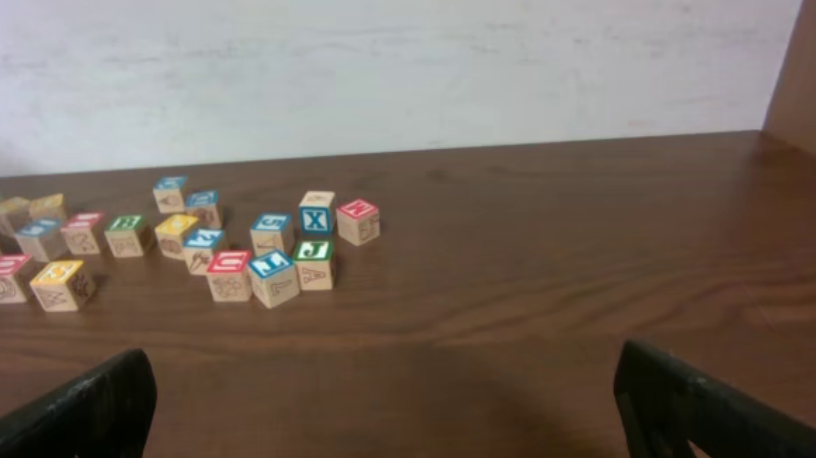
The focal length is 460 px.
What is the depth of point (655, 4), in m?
0.54
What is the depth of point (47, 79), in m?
0.56
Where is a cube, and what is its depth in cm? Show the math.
Position in the image: (226, 271)
Opposite edges: (227, 250), (229, 301)
Span in pixels = √((229 - 227)² + (301 - 250)²) = 51 px
True span ≈ 4.1 cm
Distance from the camera = focal length · true span / span in pixels = 460 · 4.1 / 51 = 37.0 cm
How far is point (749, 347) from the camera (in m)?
0.30
